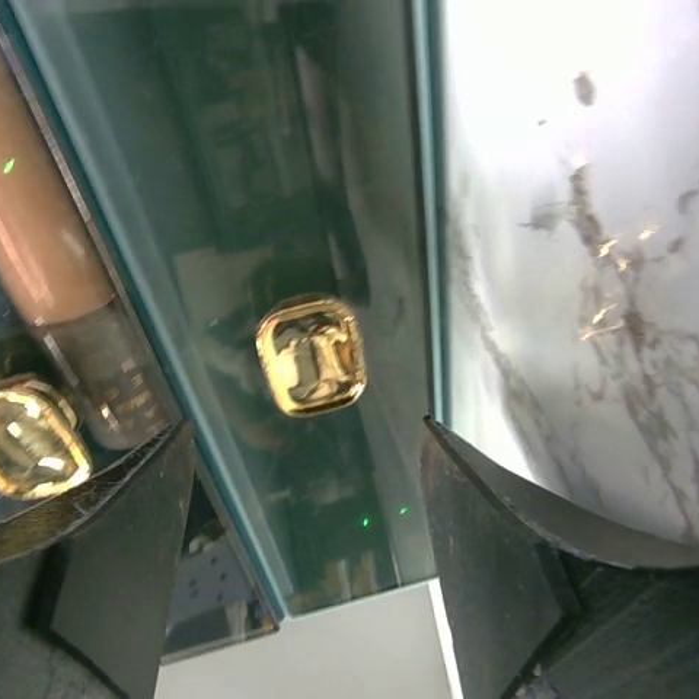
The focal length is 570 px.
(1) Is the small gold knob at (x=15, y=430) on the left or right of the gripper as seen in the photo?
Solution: left
